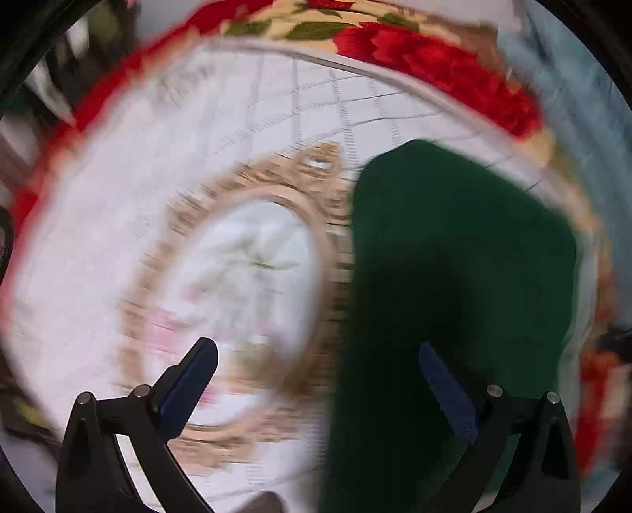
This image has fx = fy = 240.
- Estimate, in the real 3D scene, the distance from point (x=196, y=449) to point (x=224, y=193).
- approximately 24.1 centimeters
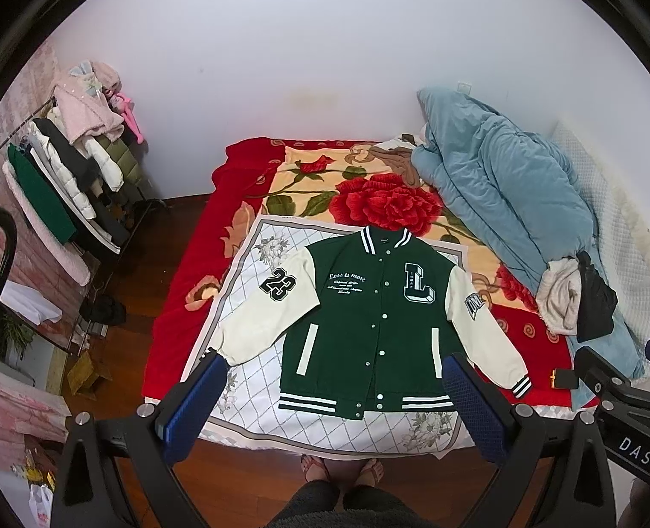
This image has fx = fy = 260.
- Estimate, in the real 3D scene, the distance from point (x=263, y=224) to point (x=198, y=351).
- approximately 51.5 centimeters
